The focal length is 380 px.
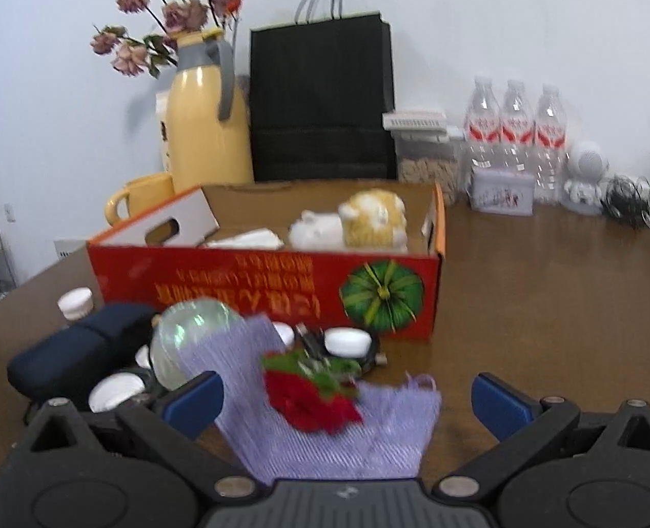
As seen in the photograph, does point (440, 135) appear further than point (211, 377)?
Yes

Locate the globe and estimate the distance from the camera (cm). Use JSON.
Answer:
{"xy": [189, 330], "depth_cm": 20.9}

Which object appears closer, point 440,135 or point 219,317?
point 219,317

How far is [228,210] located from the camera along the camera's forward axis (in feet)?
1.725

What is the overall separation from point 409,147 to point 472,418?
0.477 metres

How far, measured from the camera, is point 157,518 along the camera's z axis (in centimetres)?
4.4

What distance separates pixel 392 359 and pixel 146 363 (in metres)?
0.180

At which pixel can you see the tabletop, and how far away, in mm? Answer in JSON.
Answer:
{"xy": [579, 305], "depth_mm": 300}

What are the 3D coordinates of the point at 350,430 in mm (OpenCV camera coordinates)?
(13, 89, 191)

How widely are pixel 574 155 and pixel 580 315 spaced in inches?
16.42

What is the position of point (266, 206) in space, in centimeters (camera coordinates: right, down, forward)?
(-8.0, -7.7, 50.9)

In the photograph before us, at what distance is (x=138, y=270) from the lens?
31.5 cm

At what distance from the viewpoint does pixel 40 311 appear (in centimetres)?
35.9

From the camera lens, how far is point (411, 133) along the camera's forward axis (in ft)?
1.823

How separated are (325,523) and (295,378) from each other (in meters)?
0.141

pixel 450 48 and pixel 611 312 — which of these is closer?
pixel 611 312

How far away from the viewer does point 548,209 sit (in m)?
0.585

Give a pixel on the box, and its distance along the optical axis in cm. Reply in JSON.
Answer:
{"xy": [266, 283], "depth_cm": 28.4}

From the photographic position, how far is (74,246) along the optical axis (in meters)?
1.143

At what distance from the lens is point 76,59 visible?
33.52 inches
